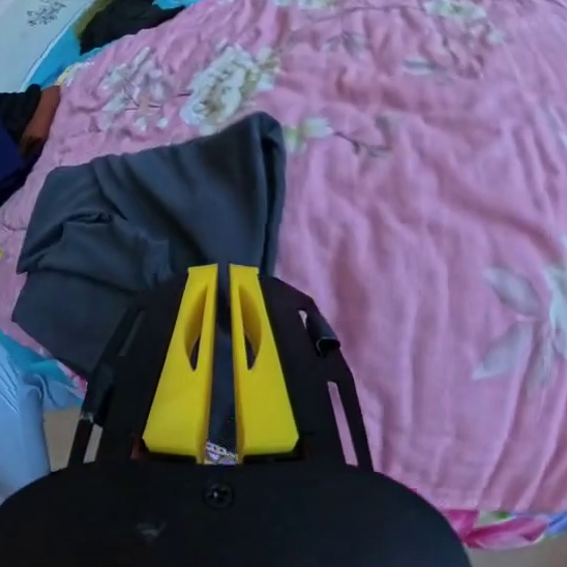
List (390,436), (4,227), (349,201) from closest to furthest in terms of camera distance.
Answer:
(390,436) → (349,201) → (4,227)

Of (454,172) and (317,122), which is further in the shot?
(317,122)

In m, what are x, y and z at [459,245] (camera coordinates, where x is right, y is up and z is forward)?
(0.155, 0.030, 0.232)

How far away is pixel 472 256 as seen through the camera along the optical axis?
0.23 m

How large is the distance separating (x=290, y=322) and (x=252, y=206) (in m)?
0.20

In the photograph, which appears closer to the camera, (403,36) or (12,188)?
(403,36)

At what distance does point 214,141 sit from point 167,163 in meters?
0.08

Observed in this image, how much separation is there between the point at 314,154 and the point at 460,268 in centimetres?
18.1

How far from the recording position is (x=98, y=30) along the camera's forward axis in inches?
26.61

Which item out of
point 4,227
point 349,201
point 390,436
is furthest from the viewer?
point 4,227

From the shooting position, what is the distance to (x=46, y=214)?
0.38m

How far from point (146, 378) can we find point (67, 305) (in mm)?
397

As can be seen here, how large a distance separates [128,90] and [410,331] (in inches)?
26.03

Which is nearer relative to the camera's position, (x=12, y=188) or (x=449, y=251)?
(x=449, y=251)

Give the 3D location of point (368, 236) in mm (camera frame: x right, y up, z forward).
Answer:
(77, 41, 256)

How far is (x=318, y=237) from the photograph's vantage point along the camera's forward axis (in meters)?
0.27

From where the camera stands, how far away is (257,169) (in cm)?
27.1

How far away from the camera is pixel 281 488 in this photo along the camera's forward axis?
0.05 m

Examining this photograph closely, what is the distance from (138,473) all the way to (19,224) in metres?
0.74

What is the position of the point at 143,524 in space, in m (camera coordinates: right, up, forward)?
(-0.022, -0.043, 0.037)

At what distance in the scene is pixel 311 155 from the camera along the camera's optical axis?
0.29m

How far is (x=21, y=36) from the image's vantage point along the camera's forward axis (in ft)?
2.43

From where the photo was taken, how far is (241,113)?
1.143ft
